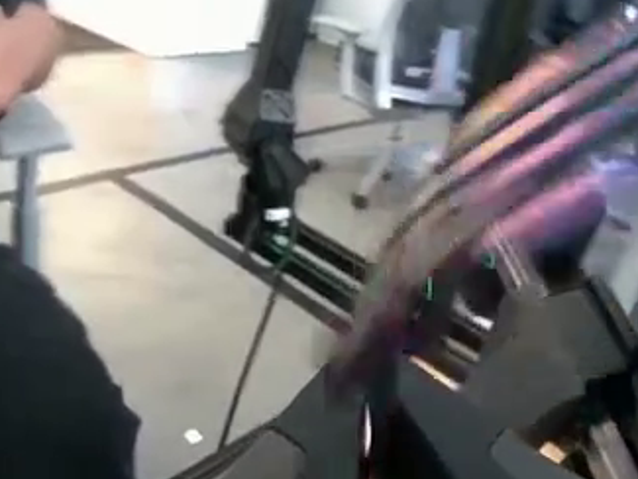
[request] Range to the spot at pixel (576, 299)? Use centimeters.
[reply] 14.9 cm
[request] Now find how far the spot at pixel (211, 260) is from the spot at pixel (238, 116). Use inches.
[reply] 58.7 in
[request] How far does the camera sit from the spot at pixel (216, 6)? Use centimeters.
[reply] 382.8 cm
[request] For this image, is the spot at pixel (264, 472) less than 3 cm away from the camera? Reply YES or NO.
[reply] NO
